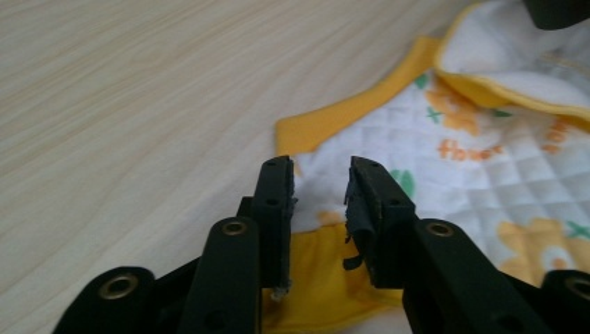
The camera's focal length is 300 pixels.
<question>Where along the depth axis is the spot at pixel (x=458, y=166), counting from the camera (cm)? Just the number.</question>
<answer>13.7</answer>
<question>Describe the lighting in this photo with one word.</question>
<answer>Dim</answer>
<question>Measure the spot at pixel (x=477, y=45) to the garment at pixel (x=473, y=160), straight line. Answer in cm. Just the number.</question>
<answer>5.2</answer>
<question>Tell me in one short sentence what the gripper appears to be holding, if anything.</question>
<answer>It does not appear to be gripping anything, though the quilted cloth item with yellow trim lies at its jaws.</answer>
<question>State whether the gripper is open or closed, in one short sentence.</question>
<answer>The gripper is open, with a gap between its two jaws.</answer>
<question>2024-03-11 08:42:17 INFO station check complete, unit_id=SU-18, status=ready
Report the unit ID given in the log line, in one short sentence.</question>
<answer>The unit ID in the log line is SU-18.</answer>
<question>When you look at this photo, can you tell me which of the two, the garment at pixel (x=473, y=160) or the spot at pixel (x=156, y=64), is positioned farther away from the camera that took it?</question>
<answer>spot at pixel (x=156, y=64)</answer>
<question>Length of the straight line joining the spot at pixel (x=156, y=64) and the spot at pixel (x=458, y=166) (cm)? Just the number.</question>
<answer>16.3</answer>
